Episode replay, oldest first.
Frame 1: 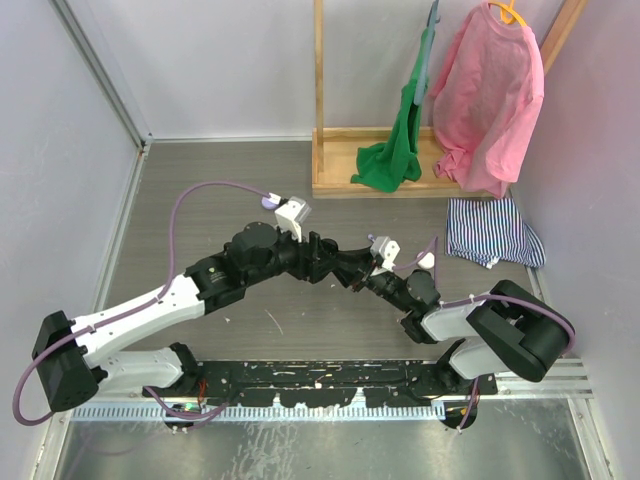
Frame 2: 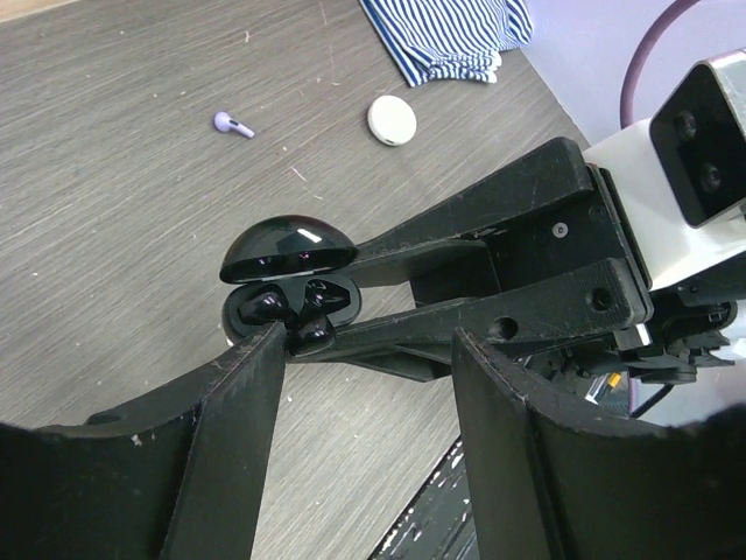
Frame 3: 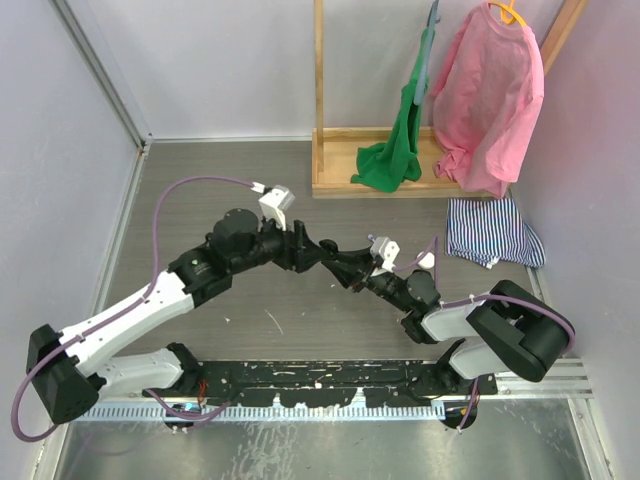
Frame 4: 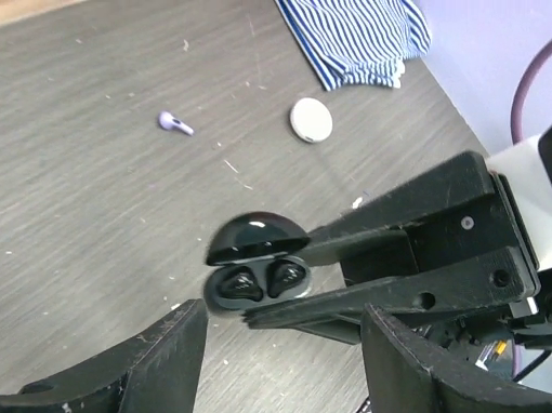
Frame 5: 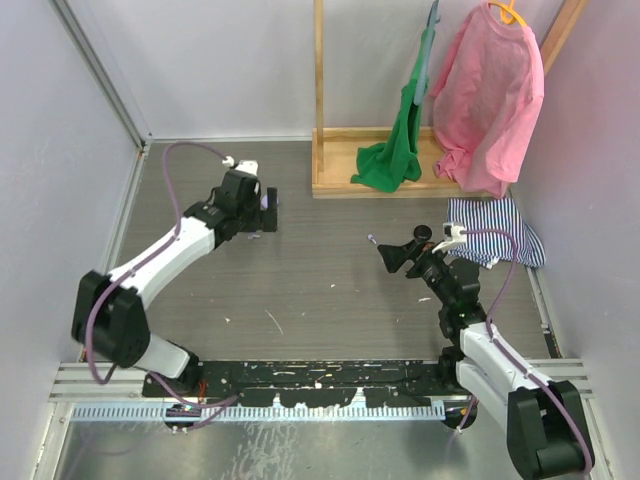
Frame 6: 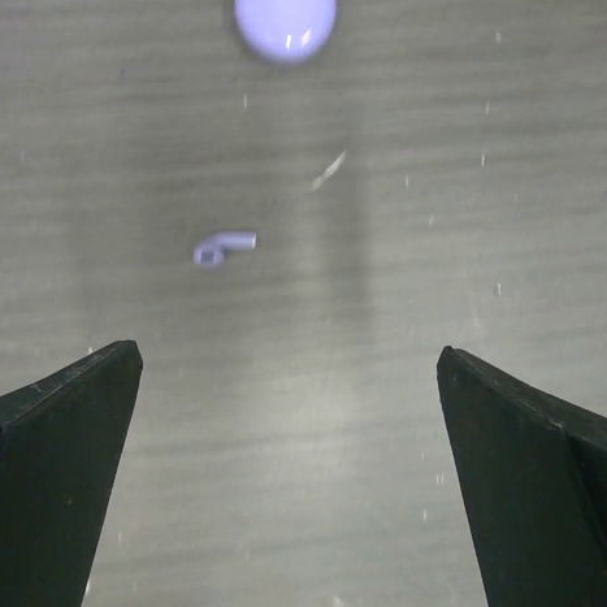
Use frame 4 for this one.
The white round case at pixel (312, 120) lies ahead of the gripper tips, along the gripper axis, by 33.6 cm.
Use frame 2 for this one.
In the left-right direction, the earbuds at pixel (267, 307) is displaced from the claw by 3.2 cm left.
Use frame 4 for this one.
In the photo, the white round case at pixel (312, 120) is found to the right of the gripper.
